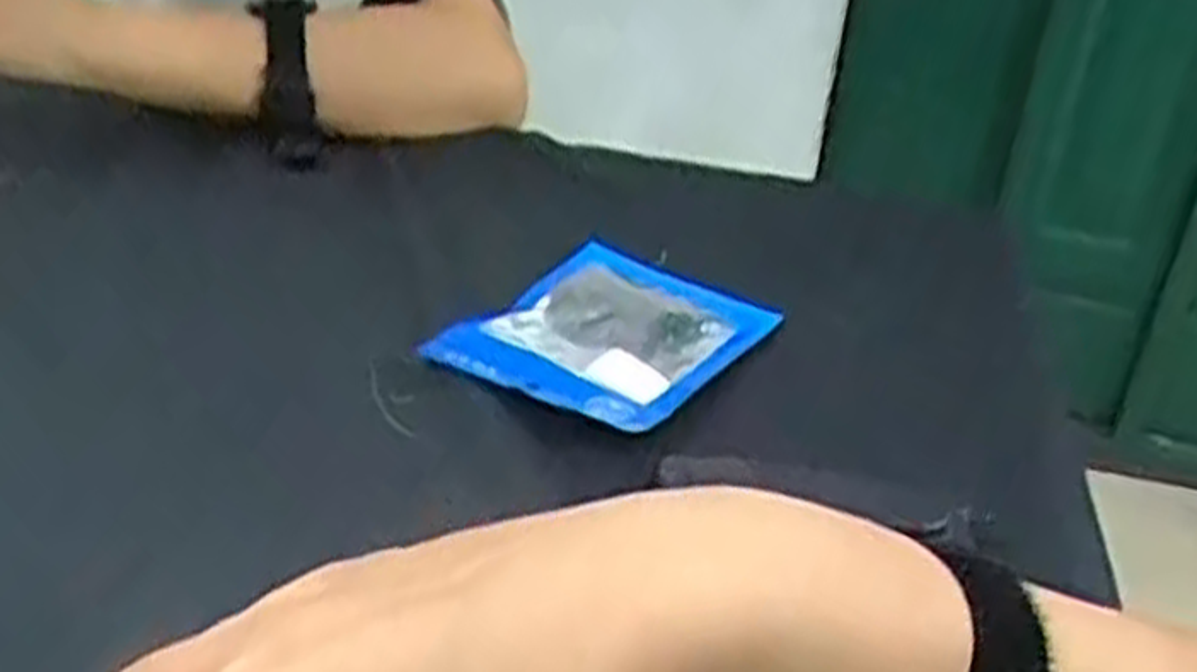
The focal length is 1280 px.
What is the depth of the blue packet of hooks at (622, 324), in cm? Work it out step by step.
Edges: (418, 351), (783, 317)
True span ~ 15.2 cm
Apparent span = sqrt((783 - 418)**2 + (351 - 317)**2) = 367 px
Depth = focal length * true span / apparent span = 1280 * 15.2 / 367 = 53.0 cm
